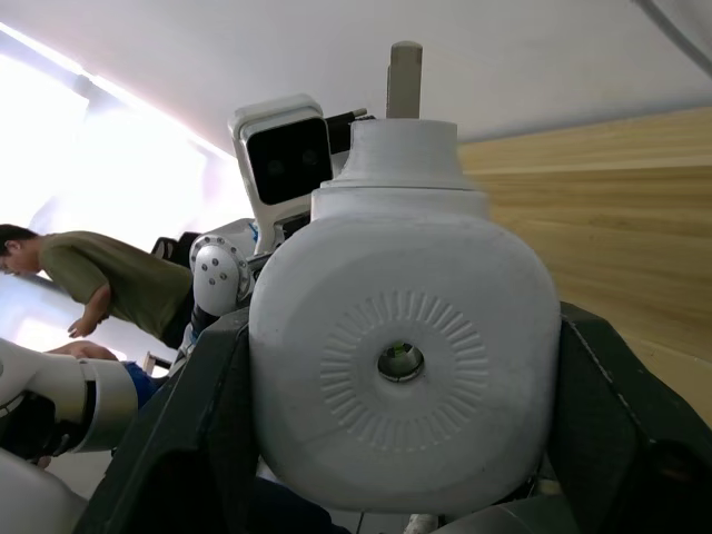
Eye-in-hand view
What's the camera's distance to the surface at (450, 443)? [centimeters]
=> It's about 8 cm away.
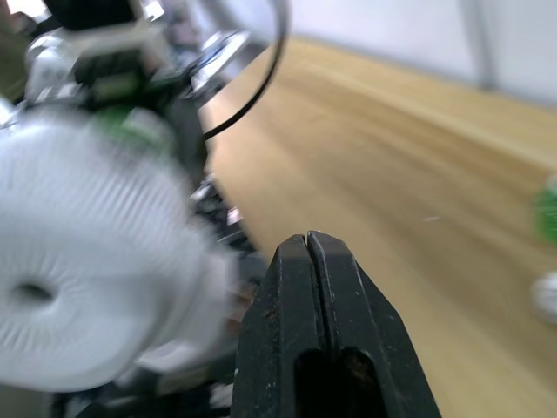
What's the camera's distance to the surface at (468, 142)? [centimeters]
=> It's about 32 cm away.
